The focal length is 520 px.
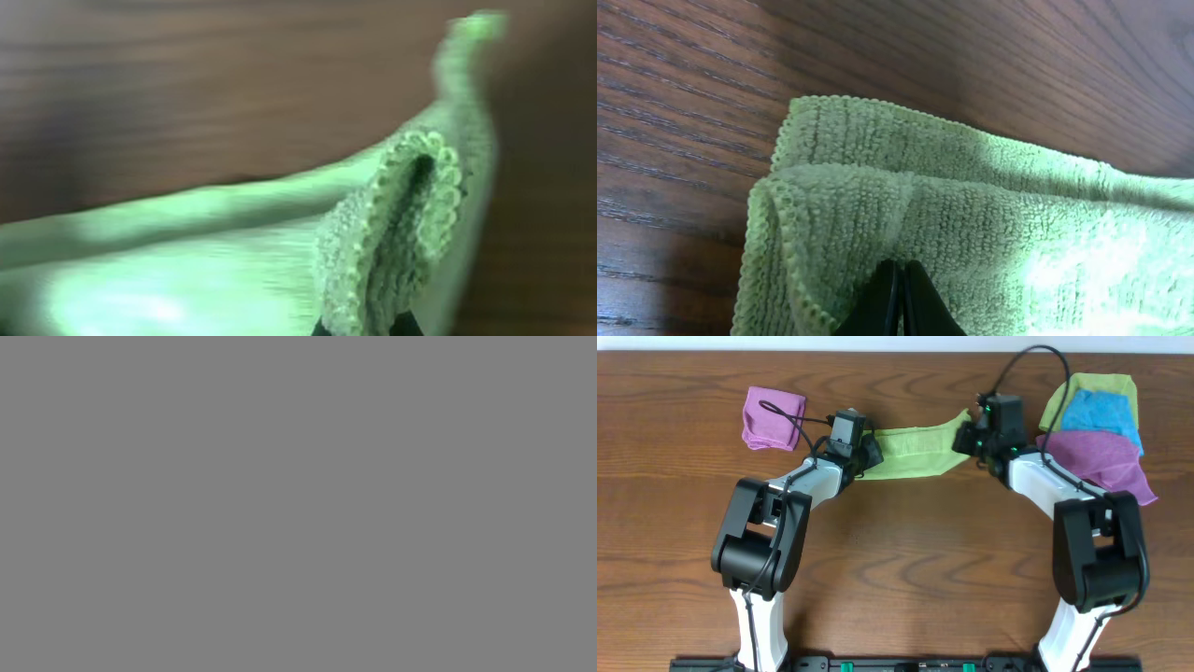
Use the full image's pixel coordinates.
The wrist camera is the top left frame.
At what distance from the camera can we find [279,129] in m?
0.19

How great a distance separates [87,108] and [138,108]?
0.03m

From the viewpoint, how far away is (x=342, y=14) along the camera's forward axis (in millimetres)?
186

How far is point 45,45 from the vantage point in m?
0.28

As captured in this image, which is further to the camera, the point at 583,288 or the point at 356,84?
the point at 356,84

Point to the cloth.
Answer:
(205, 314)

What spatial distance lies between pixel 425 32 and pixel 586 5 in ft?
0.16

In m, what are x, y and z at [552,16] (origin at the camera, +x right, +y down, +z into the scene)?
(0.076, -0.045, 0.146)

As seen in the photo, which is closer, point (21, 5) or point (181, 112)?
point (181, 112)

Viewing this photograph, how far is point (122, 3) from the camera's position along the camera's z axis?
9.97 inches

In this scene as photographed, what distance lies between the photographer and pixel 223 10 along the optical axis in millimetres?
218

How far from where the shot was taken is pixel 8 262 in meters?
0.25

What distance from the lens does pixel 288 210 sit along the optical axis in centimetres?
18.2

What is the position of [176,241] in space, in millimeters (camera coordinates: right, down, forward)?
(-45, 27, 202)

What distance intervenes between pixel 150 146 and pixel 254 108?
0.174 ft

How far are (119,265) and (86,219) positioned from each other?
39 millimetres

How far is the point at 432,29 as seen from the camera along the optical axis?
0.17 meters

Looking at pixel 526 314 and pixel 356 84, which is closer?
pixel 526 314
